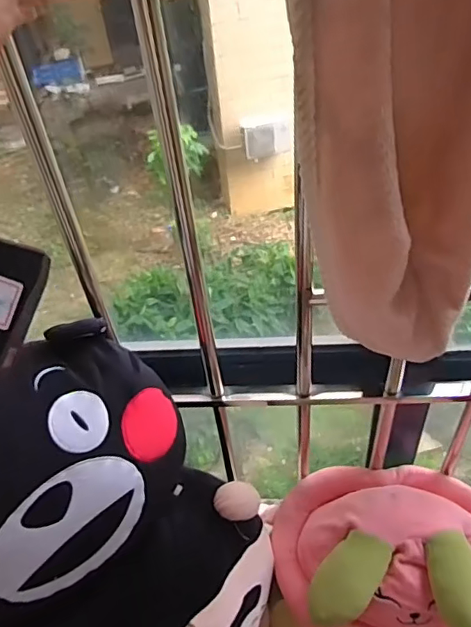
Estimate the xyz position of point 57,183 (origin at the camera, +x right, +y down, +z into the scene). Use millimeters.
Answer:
(-156, -113, 494)

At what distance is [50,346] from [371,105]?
0.382 meters

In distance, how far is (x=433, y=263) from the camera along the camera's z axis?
17.51 inches

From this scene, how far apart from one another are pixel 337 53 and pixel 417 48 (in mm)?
63

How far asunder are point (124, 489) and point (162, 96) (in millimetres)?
370

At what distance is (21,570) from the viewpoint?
1.643 ft

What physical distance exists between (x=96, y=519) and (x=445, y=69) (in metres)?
0.492

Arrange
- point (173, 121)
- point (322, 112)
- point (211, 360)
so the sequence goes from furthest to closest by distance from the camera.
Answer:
point (211, 360) → point (173, 121) → point (322, 112)

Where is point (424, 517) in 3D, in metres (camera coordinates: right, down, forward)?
(0.254, 0.276, 0.695)

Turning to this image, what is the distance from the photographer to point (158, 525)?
0.625m

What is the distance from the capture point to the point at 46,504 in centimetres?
50.5

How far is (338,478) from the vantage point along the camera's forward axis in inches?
31.23

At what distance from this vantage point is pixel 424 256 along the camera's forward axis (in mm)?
443

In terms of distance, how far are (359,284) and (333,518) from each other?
1.439 ft

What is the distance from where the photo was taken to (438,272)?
0.448 m

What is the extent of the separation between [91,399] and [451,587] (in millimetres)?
493

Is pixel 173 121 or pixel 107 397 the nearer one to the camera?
pixel 173 121

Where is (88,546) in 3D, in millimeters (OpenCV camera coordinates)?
(-148, 236, 536)

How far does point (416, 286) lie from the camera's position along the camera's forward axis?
0.453 m

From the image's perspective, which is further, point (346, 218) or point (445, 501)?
point (445, 501)

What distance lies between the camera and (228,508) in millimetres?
666

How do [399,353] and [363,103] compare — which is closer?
[363,103]

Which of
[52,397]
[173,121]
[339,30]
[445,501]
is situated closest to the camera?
[339,30]
